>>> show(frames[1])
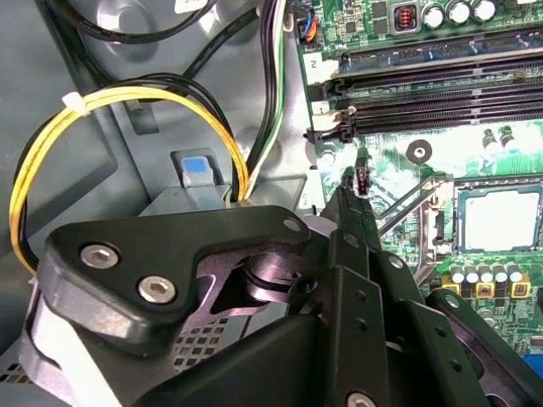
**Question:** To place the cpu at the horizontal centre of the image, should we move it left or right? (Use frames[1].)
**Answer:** left

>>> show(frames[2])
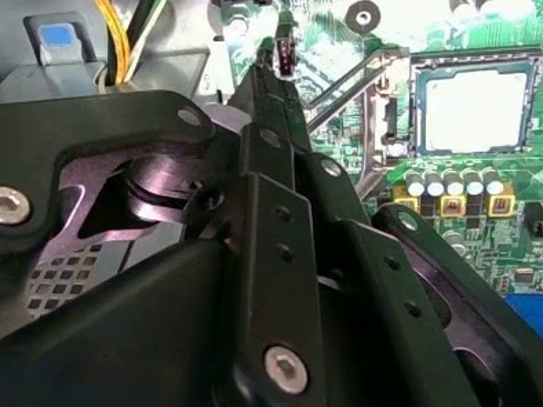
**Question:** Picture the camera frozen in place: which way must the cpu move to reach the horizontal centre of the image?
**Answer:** left

